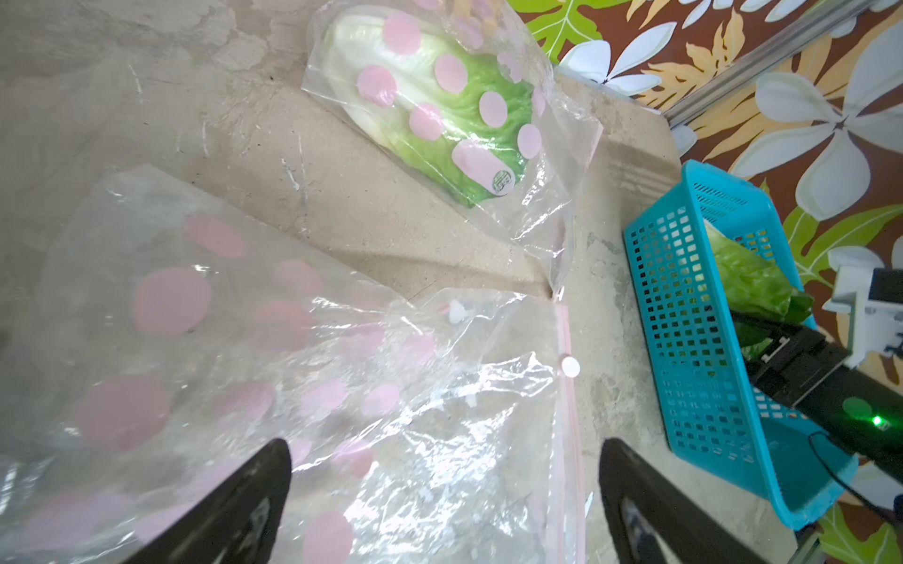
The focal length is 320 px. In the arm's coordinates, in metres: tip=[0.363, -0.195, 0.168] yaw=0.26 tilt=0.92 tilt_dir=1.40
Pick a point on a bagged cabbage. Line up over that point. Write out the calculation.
Bagged cabbage: at (440, 81)
Going straight down, the gripper lands at: (345, 423)
Offset right in the image ≈ 0.026 m
Offset up in the image ≈ 0.222 m
Image right, in the arm's axes = (cos(yaw), sin(yaw)) = (cos(0.26), sin(0.26)) = (0.966, 0.257)
Image up, in the arm's axes = (-sin(yaw), cos(yaw)) = (-0.257, 0.966)
Move = offset right · image right + offset up · image up = 0.026 · (0.966, 0.257) + 0.222 · (-0.257, 0.966) = (-0.032, 0.221) m
Target = tip + move = (0.363, -0.195) + (-0.032, 0.221) = (0.331, 0.026) m
Distance to move = √((-0.032)² + 0.221²) = 0.223 m
Lined up to begin with (within 0.02 m)? 0.223 ≥ 0.02, so no
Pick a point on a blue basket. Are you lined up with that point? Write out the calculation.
Blue basket: at (735, 433)
Going straight down, the gripper lands at: (345, 423)
Offset right in the image ≈ 0.354 m
Offset up in the image ≈ -0.016 m
Image right, in the arm's axes = (cos(yaw), sin(yaw)) = (cos(0.26), sin(0.26)) = (0.966, 0.257)
Image up, in the arm's axes = (-sin(yaw), cos(yaw)) = (-0.257, 0.966)
Move = offset right · image right + offset up · image up = 0.354 · (0.966, 0.257) + (-0.016) · (-0.257, 0.966) = (0.346, 0.076) m
Target = tip + move = (0.363, -0.195) + (0.346, 0.076) = (0.709, -0.119) m
Distance to move = √(0.346² + 0.076²) = 0.354 m
Lined up (within 0.02 m)? 0.354 ≥ 0.02, so no
